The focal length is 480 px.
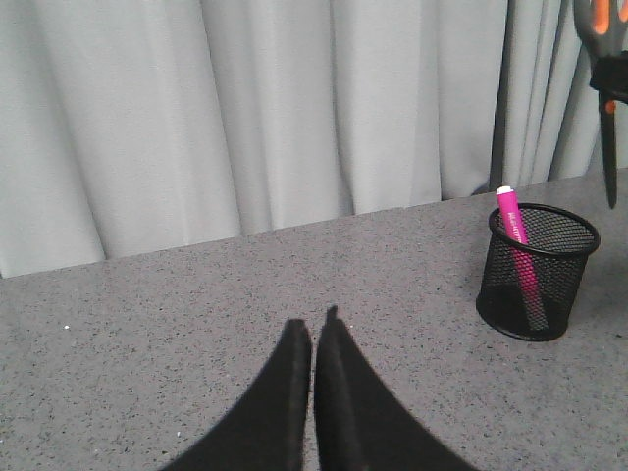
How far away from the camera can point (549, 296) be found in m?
0.410

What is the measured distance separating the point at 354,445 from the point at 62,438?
37.1 cm

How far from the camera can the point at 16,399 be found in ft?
1.267

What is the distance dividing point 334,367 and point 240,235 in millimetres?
518

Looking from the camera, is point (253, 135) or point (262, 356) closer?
point (262, 356)

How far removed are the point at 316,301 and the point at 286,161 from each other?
0.176m

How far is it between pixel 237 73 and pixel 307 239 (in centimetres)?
20.8

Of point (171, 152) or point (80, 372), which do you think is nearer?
point (80, 372)

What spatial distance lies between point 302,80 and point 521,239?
0.282 meters

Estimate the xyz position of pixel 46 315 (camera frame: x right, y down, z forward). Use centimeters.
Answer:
(-25.9, 9.6, 47.3)

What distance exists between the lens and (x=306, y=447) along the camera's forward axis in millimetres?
342

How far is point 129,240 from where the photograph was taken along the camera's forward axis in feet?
1.914

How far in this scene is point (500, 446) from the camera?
34.5 centimetres

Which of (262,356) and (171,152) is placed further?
(171,152)

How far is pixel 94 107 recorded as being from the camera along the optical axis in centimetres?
50.6

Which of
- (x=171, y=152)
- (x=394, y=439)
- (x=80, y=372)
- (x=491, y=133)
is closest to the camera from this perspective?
(x=394, y=439)

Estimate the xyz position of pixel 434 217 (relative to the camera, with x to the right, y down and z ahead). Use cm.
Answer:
(15.5, 0.2, 62.9)

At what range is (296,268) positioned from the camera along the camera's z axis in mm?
535

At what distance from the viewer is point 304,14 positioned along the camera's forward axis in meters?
0.508

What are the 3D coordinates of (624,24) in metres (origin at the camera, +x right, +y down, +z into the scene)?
(0.217, -0.135, 0.342)

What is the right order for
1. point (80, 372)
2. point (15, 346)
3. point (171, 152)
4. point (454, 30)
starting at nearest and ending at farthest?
point (80, 372), point (15, 346), point (171, 152), point (454, 30)

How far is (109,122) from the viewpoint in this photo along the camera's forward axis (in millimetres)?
516

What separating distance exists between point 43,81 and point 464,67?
48.4cm
